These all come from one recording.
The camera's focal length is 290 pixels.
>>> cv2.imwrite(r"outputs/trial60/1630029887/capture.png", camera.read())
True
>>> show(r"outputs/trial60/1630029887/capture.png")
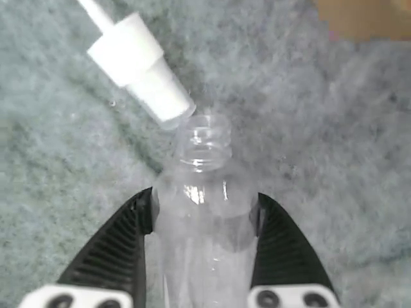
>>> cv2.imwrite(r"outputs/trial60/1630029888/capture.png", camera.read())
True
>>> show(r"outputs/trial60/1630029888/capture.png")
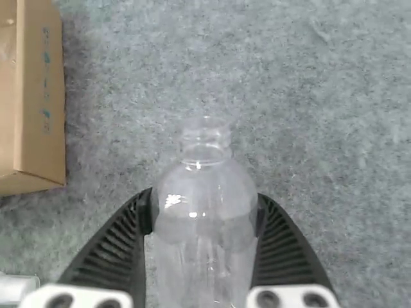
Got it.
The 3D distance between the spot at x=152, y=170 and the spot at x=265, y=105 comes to 10.3cm.
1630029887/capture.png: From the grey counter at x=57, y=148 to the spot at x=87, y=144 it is 1.4cm.
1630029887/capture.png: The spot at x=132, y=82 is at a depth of 11.1cm.
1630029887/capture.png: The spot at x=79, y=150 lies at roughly 13.8cm from the camera.
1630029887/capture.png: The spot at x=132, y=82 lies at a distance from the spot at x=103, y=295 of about 7.4cm.
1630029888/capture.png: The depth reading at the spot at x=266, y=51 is 24.9cm.
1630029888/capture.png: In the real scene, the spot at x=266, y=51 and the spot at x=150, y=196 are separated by 17.7cm, point to point.
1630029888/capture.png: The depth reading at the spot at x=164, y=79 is 24.5cm.
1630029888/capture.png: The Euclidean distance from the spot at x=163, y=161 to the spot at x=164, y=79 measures 7.4cm.
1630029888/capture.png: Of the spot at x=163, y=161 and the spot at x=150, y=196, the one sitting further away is the spot at x=163, y=161.
